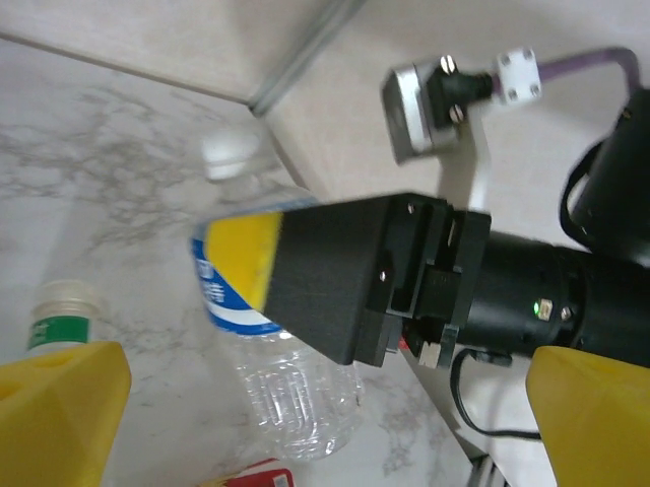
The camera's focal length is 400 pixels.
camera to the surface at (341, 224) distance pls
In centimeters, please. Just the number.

13.7

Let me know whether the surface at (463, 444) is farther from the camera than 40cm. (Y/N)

Y.

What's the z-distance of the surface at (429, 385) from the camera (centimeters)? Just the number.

62.7

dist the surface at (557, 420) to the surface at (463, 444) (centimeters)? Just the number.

61.7

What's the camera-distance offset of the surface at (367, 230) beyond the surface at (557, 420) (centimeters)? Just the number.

5.3

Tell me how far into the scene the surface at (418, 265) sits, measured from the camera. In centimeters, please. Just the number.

14.0

